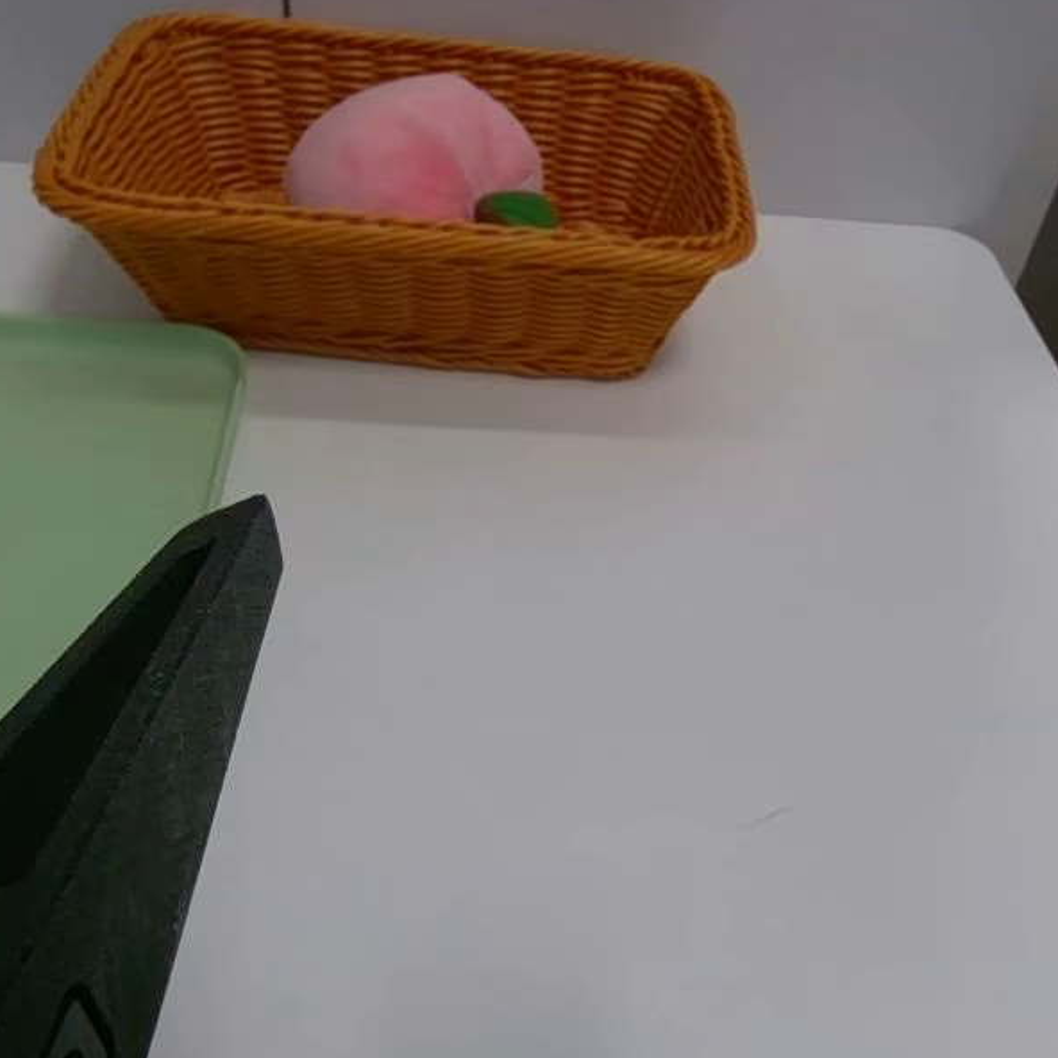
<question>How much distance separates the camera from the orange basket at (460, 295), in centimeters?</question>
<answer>48.9 centimeters</answer>
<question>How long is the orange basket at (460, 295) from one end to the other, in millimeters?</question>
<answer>289 millimeters</answer>
